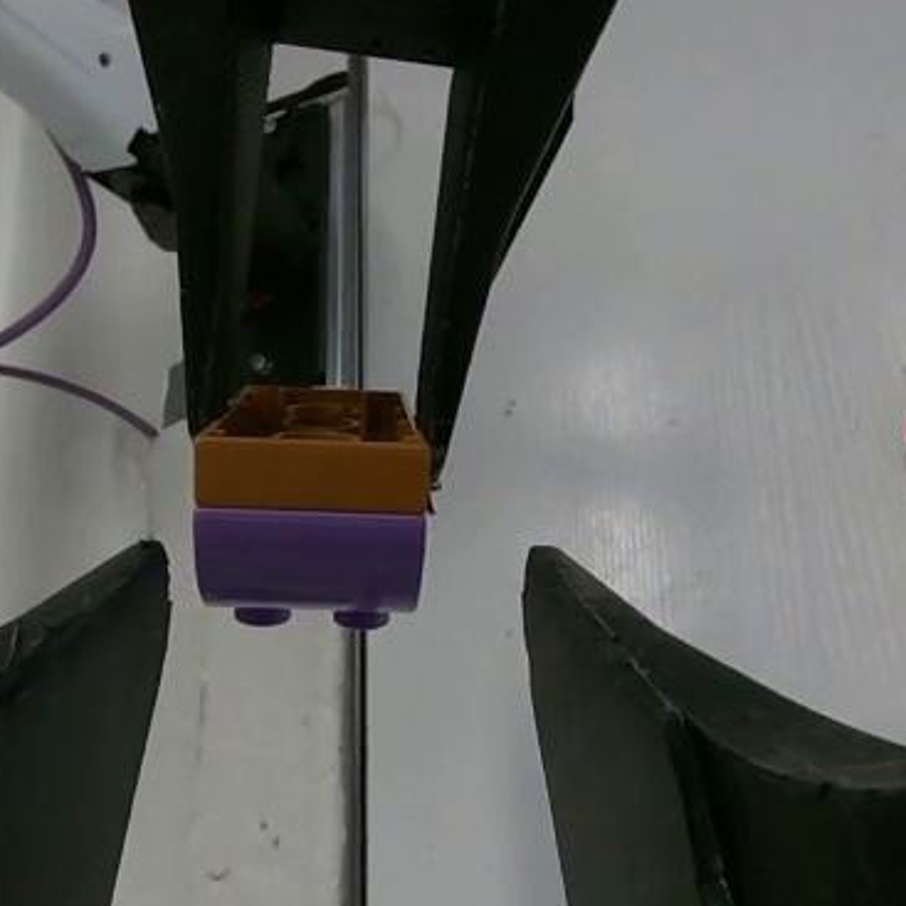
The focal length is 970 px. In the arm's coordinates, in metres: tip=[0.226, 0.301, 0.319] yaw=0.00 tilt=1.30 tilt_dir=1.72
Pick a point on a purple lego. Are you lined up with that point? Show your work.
Purple lego: pixel (262, 561)
Going straight down, the gripper lands at: (343, 565)
Gap right in the picture ≈ -0.002 m
Gap up in the picture ≈ -0.004 m
Picture right, in the arm's axes = (cos(yaw), sin(yaw)) = (cos(0.00), sin(0.00)) = (1.000, 0.000)
Picture up, in the arm's axes = (-sin(yaw), cos(yaw)) = (0.000, 1.000)
Move = gap right × picture right + gap up × picture up = -0.002 × (1.000, 0.000) + (-0.004) × (0.000, 1.000) = (-0.002, -0.004) m
Target = tip + move = (0.226, 0.301) + (-0.002, -0.004) = (0.224, 0.297) m
Length of the move = √((-0.002)² + (-0.004)²) = 0.004 m
Lined up (within 0.02 m)? 0.004 < 0.02, so yes
